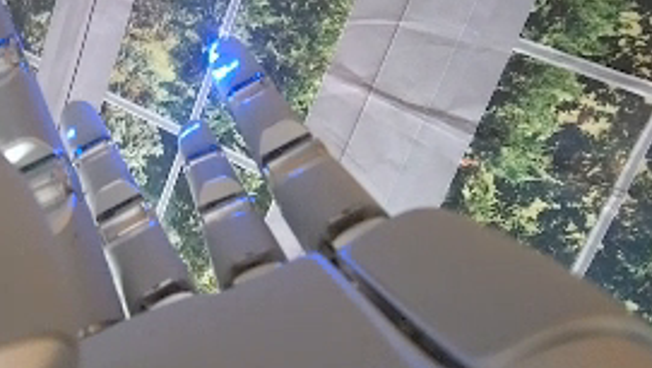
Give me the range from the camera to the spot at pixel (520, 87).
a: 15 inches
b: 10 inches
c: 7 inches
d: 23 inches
d
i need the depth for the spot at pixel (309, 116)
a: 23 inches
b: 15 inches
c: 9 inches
a
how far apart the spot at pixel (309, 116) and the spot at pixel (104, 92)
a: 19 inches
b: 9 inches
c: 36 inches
b
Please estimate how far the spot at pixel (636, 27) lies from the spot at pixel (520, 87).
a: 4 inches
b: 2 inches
a
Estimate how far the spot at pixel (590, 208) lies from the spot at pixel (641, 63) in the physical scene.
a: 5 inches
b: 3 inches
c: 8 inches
a
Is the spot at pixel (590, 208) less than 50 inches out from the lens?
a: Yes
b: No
a
